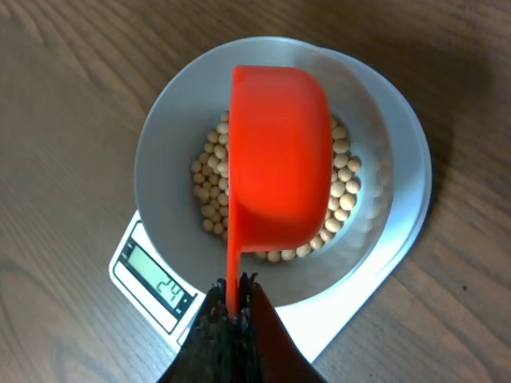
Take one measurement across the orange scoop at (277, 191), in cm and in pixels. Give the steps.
True size ≈ 2.7 cm
Endpoints: (230, 191), (329, 192)
Size in pixels = sqrt((329 - 230)^2 + (192 - 191)^2) = 99 px
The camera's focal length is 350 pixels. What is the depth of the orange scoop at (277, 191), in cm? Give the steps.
Distance = focal length * true size / size in pixels = 350 * 2.7 / 99 = 9.5 cm
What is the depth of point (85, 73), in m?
0.305
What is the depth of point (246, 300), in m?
0.085
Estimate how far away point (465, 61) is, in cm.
19.1
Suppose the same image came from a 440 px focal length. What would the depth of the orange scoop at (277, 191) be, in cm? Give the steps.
Distance = focal length * true size / size in pixels = 440 * 2.7 / 99 = 12.0 cm
